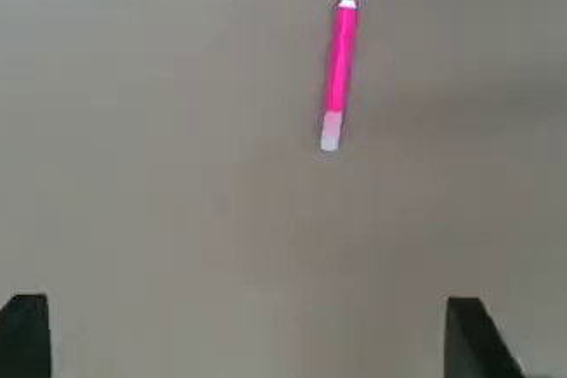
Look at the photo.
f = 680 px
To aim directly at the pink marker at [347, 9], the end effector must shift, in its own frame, up.
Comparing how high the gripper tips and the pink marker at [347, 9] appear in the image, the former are lower.
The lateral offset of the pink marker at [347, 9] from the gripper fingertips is 52 mm to the right.
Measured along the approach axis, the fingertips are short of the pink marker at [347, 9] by 422 mm.
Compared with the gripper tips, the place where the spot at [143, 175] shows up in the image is higher.
